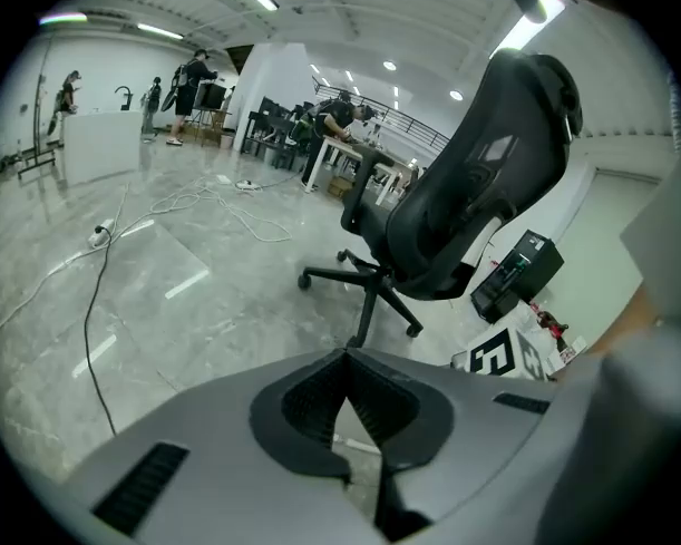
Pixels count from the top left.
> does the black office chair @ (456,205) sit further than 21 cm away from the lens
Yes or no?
Yes
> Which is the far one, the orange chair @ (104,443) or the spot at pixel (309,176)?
I'd need a view that shows the orange chair, and this one doesn't.
